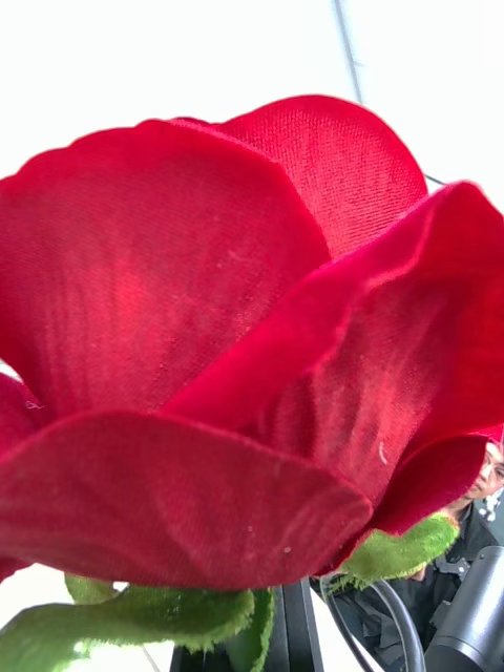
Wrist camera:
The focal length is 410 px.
(1) Which is farther away in this picture, the surface at [28, 574] or the surface at [333, 649]? Reply in plain English.
Solution: The surface at [333, 649], it's more distant.
(2) What is the Euclidean distance between the surface at [333, 649] and the surface at [28, 574]? Reply in plain English.
Solution: Around 482 mm, point to point.
